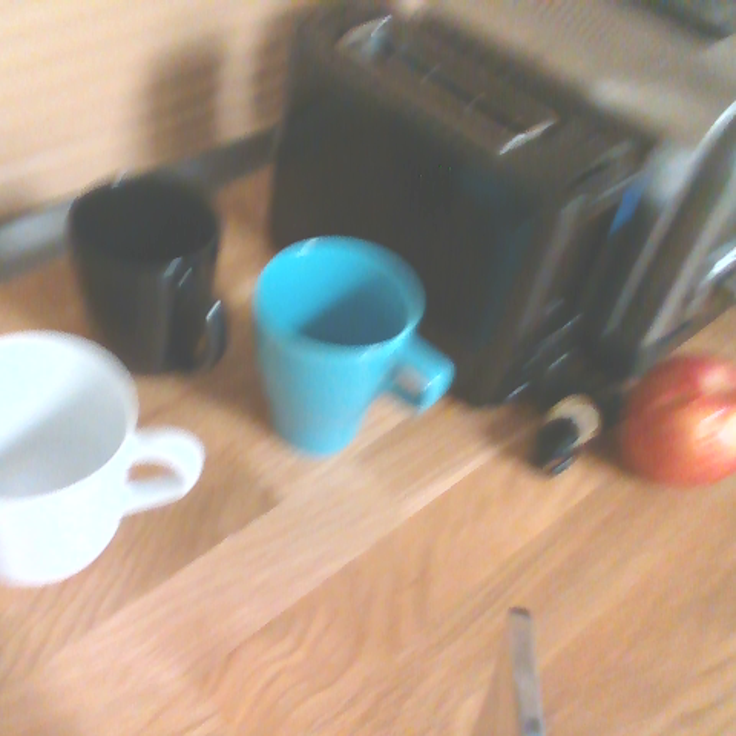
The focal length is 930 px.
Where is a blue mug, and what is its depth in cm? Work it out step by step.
Pixel: (339, 305)
Opposite edges: (260, 369), (423, 306)
Apparent size = √((423 - 260)² + (369 - 306)²) = 175 px
Actual size ≈ 9.0 cm
Depth = focal length · actual size / apparent size = 930 · 9.0 / 175 = 47.8 cm
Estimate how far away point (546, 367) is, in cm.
54.5
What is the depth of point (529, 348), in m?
0.53
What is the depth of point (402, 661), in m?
0.45
